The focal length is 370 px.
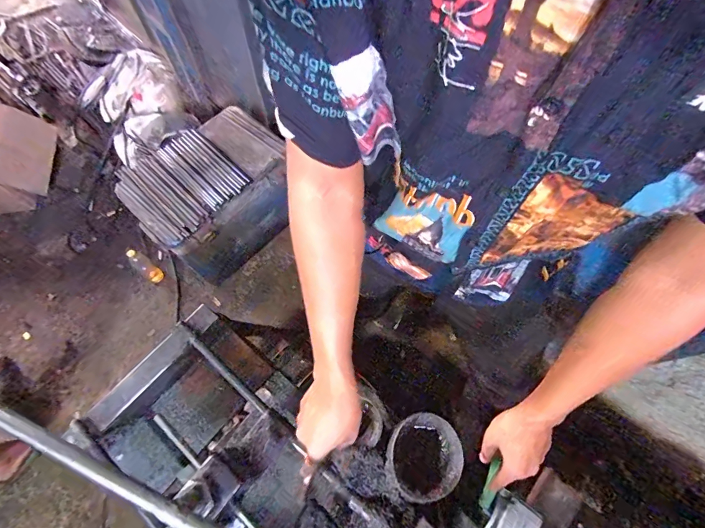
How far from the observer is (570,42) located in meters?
0.190

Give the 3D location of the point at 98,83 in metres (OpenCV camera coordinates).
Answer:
(-1.175, -0.836, 1.729)

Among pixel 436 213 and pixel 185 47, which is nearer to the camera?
pixel 436 213

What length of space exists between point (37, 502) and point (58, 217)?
3.281ft

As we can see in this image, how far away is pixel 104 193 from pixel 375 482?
1.575m

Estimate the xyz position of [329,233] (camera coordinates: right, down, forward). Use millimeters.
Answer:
(-25, -33, 397)

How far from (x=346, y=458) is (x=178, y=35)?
1531mm

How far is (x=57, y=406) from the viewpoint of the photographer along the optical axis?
1.215m

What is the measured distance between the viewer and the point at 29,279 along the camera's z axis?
137.5 centimetres

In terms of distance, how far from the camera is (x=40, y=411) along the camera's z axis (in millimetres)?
1189

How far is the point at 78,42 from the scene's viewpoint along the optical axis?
188.3 cm

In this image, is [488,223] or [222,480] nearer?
[488,223]

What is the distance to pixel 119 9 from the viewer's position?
1.823m

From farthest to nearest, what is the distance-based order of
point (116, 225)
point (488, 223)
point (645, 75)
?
point (116, 225)
point (488, 223)
point (645, 75)

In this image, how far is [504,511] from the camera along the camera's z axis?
1.886ft

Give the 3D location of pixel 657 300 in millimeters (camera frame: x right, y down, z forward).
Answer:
(299, 36, 366)

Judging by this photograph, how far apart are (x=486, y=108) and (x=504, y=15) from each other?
5.5 centimetres

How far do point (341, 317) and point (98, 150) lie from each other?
1671mm

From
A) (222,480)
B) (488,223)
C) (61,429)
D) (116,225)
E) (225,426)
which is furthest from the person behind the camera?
(116,225)

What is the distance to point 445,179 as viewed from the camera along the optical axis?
309 millimetres

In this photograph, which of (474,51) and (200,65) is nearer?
(474,51)

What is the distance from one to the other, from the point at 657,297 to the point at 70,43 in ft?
8.361

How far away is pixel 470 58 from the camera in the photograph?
0.209 m
